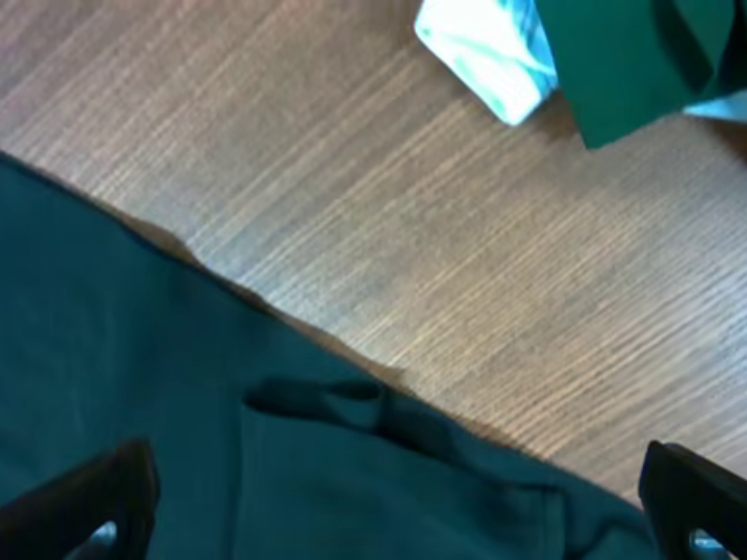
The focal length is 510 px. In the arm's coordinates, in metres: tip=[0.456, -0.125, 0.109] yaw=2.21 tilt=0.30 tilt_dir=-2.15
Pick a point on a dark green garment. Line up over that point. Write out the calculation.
Dark green garment: at (92, 347)
Going straight down, the gripper lands at: (441, 321)
Error right in the image ≈ -0.162 m
Error up in the image ≈ -0.019 m
Image right, in the arm's axes = (cos(yaw), sin(yaw)) = (cos(2.21), sin(2.21)) = (-0.597, 0.803)
Image up, in the arm's axes = (-sin(yaw), cos(yaw)) = (-0.803, -0.597)
Move = error right × image right + error up × image up = -0.162 × (-0.597, 0.803) + (-0.019) × (-0.803, -0.597) = (0.112, -0.119) m
Goal = tip + move = (0.456, -0.125) + (0.112, -0.119) = (0.568, -0.244) m
Distance to move = √(0.112² + (-0.119)²) = 0.163 m
Lined up to begin with (within 0.02 m)? 0.163 ≥ 0.02, so no
